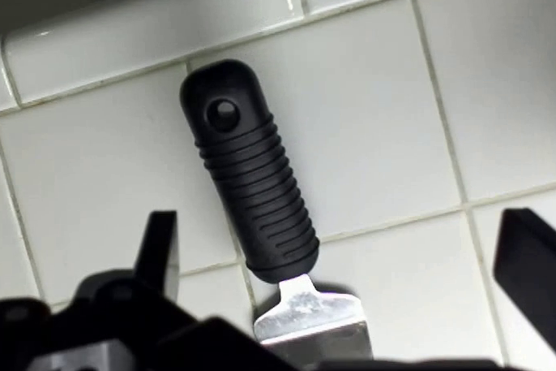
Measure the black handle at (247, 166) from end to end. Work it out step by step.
Physical span ≈ 10.2 cm
Endpoints: (210, 65), (288, 278)
Span in pixels = √((288 − 210)² + (278 − 65)²) = 227 px
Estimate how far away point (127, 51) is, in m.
0.300
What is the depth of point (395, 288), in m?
0.289
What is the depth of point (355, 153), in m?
0.286
